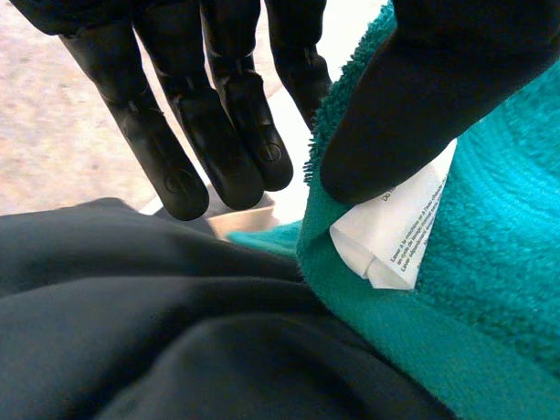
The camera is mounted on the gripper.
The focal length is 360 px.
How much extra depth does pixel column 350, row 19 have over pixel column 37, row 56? 22 centimetres
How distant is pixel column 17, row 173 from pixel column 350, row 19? 65 centimetres
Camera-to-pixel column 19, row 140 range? 51 centimetres
